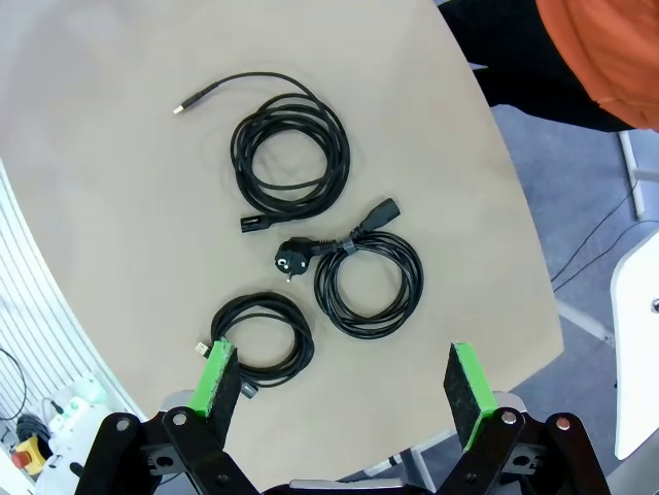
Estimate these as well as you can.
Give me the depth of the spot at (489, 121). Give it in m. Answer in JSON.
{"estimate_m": 0.415}
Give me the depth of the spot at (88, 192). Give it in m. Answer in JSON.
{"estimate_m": 0.385}
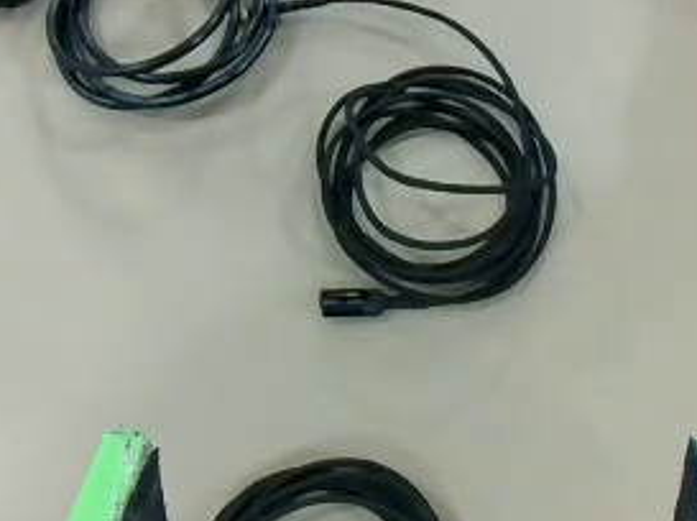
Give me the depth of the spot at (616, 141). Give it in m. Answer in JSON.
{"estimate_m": 0.510}
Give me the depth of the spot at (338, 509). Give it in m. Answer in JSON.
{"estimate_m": 0.451}
